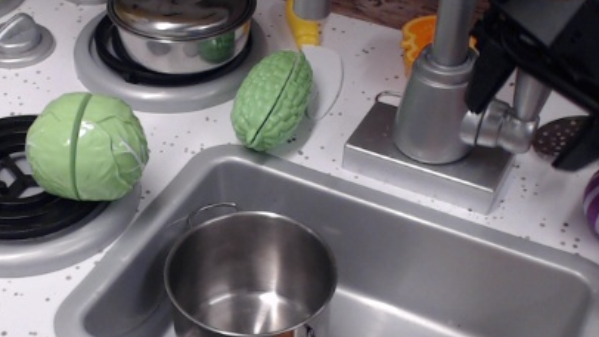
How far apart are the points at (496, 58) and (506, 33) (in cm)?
1.2
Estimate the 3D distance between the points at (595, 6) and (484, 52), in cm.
6.1
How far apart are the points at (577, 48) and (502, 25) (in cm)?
3.9
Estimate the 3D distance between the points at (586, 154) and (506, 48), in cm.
6.7
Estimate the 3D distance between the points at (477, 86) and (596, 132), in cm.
6.2
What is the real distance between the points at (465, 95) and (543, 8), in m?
0.060
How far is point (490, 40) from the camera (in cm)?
42.4
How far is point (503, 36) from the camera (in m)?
0.425
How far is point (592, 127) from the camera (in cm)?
43.3
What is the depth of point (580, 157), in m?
0.445
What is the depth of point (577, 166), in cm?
45.1
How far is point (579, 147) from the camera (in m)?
0.440
